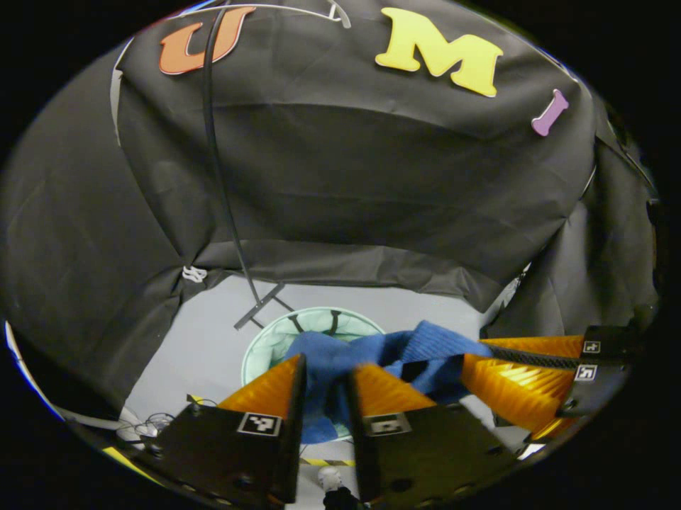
| measured depth of pixel (237, 100) | 37.3 centimeters |
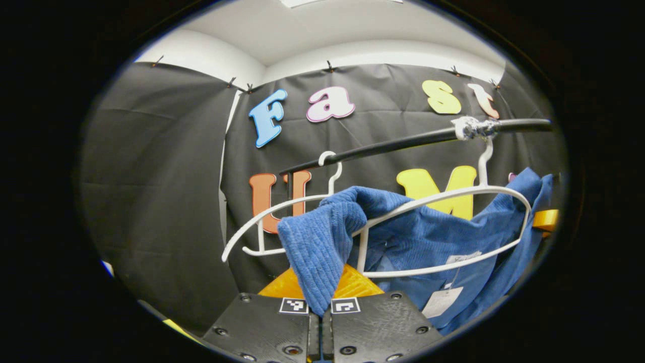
| measured depth of pixel (301, 71) | 72.9 centimeters |
